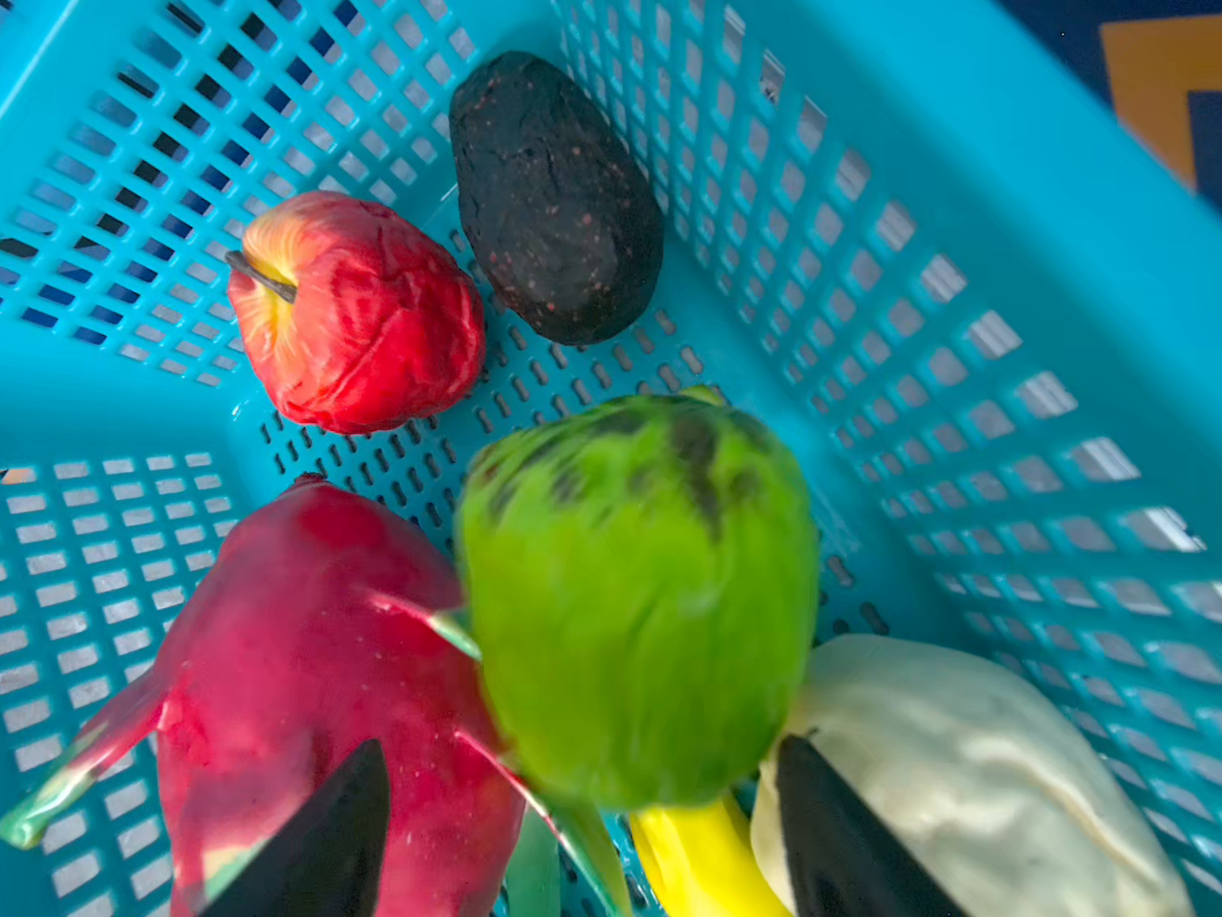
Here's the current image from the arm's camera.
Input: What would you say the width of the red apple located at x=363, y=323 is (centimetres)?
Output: 6.7 centimetres
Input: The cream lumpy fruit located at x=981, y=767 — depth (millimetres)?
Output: 99 millimetres
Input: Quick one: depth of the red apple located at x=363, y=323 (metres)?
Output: 0.148 metres
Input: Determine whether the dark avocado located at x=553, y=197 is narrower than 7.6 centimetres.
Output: yep
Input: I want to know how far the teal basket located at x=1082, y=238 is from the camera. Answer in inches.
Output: 2.4 inches
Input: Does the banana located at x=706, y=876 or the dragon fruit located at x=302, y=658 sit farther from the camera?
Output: the banana
